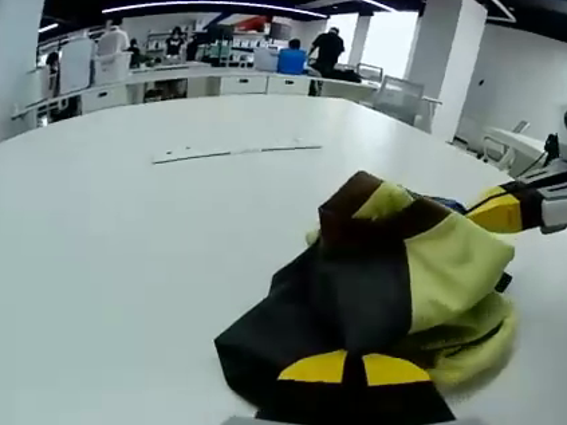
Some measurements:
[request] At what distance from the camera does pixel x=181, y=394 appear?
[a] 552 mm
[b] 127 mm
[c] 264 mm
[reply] b
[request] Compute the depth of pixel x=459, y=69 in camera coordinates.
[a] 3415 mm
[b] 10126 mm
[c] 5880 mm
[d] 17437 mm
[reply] a
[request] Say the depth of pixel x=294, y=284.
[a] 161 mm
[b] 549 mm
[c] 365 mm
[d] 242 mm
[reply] a
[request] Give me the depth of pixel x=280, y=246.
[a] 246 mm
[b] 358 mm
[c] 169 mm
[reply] a
